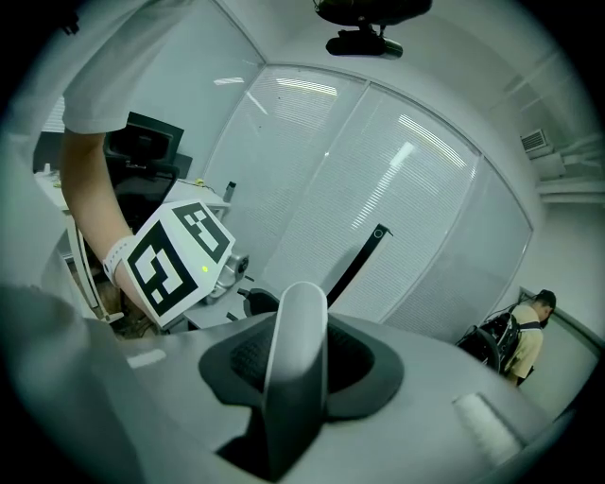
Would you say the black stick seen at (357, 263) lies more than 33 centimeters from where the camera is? yes
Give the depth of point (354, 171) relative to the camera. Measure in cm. about 98.1 centimeters
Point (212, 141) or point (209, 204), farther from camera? point (212, 141)
